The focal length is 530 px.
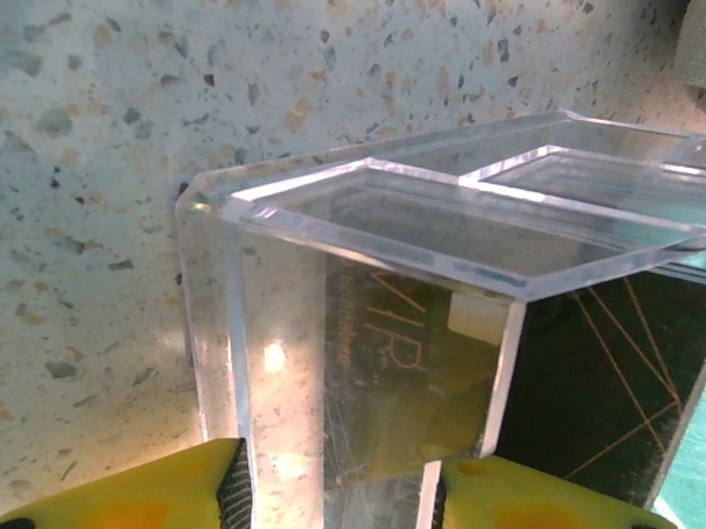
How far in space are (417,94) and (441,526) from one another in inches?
2.79

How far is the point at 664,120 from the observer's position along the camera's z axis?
6.43 inches

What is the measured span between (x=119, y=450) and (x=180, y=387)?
0.046ft

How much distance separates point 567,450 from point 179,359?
6.2cm

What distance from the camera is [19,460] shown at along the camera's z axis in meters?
0.075

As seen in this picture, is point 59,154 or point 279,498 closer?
point 59,154

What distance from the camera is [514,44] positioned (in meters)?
0.109

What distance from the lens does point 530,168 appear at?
0.094m

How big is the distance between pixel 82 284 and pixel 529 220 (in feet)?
0.205

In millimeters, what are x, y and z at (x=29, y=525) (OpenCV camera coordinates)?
(-38, 30, 59)

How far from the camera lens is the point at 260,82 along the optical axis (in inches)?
3.04

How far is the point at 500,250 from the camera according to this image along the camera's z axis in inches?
2.64

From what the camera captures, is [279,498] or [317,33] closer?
[317,33]

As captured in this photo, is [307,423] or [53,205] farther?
[307,423]

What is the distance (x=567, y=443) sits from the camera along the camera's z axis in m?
0.079

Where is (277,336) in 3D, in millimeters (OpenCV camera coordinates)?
(-13, 13, 94)

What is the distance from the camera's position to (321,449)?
0.110m
